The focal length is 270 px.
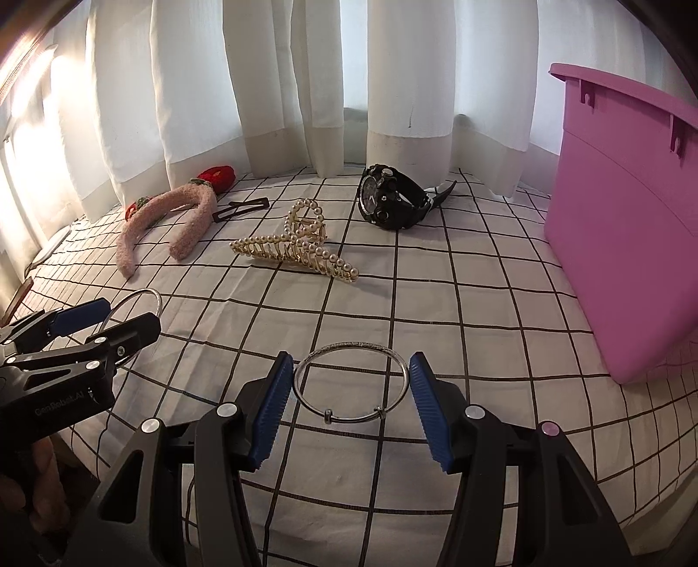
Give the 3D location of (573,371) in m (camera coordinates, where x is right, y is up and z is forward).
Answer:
(0.153, -0.052, 0.132)

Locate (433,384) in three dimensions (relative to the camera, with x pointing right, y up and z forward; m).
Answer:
(0.029, -0.031, 0.089)

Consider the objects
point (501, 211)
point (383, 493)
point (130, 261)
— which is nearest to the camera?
point (383, 493)

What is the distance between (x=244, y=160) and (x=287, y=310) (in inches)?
12.33

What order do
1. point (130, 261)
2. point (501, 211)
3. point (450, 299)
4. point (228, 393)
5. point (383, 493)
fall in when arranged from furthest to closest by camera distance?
point (501, 211) > point (130, 261) > point (450, 299) > point (228, 393) > point (383, 493)

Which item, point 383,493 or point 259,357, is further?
point 259,357

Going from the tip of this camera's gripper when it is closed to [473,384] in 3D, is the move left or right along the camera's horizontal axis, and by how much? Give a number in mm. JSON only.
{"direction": "right", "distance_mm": 70}

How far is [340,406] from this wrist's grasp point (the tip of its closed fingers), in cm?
2.4

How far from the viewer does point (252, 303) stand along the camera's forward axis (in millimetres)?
187

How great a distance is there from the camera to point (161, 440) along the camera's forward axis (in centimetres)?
5.4

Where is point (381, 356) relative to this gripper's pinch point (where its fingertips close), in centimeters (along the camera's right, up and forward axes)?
(1.7, 0.1, 2.6)

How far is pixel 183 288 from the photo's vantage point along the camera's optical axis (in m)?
0.20

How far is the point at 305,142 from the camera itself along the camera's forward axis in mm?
333

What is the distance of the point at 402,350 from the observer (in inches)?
6.21

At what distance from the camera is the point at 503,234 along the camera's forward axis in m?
0.23

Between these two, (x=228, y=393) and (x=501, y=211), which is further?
(x=501, y=211)

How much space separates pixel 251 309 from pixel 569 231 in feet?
0.91

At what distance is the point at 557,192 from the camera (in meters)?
0.19

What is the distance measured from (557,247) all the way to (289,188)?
31.2cm

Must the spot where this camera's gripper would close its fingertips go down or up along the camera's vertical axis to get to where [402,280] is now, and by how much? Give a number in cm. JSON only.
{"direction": "up", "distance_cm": 4.8}

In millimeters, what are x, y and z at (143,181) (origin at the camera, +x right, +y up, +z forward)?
(-374, 208, 343)

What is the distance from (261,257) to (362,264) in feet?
0.28

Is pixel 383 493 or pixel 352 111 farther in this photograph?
pixel 352 111

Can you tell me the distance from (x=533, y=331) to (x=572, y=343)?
0.123 feet

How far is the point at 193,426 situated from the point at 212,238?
0.763ft

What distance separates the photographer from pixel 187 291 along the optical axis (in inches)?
7.89

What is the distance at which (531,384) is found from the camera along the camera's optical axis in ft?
0.43
